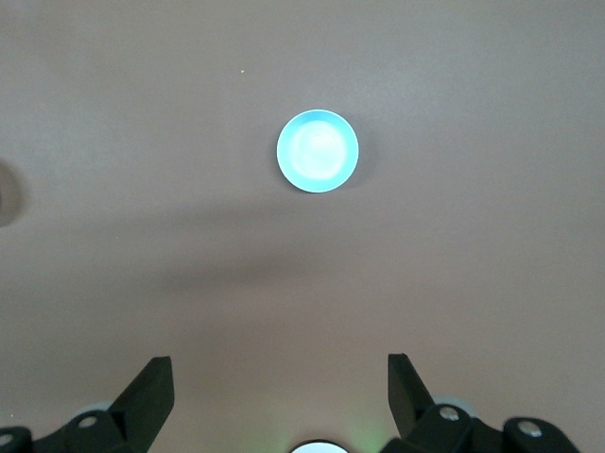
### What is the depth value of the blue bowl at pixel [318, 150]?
About 576 mm.

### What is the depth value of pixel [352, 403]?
About 679 mm.

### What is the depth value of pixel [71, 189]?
About 610 mm.

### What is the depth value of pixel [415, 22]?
About 535 mm.

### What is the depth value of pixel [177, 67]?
About 561 mm.

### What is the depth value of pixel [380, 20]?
About 536 mm.

